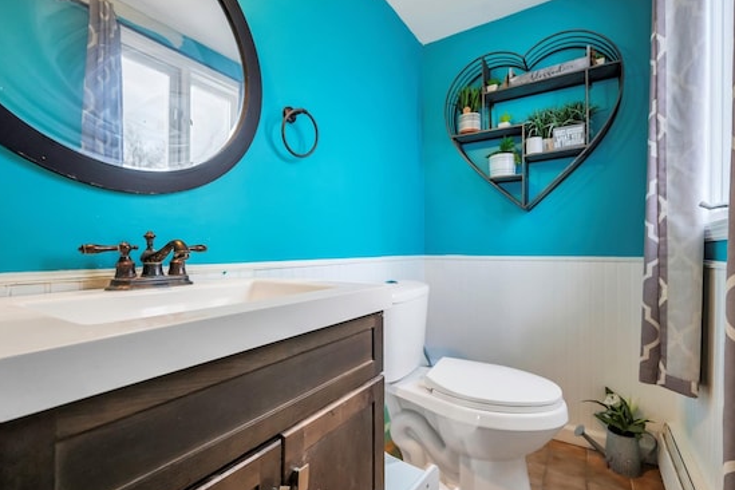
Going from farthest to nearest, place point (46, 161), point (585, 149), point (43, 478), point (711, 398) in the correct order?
point (585, 149) → point (711, 398) → point (46, 161) → point (43, 478)

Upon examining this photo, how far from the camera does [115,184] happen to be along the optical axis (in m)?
0.80

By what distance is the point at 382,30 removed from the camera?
1783 millimetres

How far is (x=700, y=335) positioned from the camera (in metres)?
1.01

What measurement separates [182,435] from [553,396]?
1.10 metres

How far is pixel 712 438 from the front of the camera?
92cm

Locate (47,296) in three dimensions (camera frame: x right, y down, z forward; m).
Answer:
(-0.58, 0.09, 0.65)

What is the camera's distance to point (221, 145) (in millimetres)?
1003

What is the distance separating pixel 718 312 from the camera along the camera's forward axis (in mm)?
928

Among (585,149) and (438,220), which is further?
(438,220)

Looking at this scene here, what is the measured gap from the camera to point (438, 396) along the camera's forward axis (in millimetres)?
1182

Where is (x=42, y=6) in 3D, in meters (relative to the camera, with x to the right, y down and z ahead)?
(-0.63, -0.46, 0.72)

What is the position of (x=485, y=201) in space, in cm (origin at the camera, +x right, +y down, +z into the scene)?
(66, -24, 192)

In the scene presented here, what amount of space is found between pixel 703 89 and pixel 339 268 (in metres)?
1.35

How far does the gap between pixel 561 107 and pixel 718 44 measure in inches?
25.7

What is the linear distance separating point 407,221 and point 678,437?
1.47 m

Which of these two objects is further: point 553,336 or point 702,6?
point 553,336

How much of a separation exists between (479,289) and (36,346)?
184 centimetres

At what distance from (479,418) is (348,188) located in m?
1.00

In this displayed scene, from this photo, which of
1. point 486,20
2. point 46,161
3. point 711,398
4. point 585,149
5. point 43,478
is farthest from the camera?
point 486,20

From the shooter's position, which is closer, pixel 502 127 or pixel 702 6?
pixel 702 6

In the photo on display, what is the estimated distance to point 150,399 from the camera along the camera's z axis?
0.38 metres

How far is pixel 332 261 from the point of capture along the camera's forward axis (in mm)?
1380
